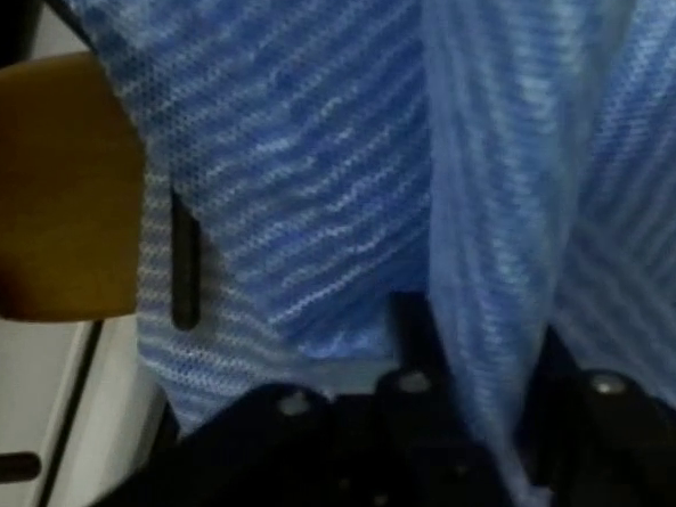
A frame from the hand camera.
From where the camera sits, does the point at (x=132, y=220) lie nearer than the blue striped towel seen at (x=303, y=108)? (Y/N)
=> N
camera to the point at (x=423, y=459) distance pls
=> Roughly 100 mm from the viewpoint.
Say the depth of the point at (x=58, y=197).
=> Roughly 197 mm.
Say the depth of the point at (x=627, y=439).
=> Roughly 110 mm.
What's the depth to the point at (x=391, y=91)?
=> Its depth is about 163 mm.
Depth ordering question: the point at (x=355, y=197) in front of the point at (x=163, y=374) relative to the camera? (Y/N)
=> Y
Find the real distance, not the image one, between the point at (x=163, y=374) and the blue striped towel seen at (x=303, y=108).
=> Just about 85 mm.
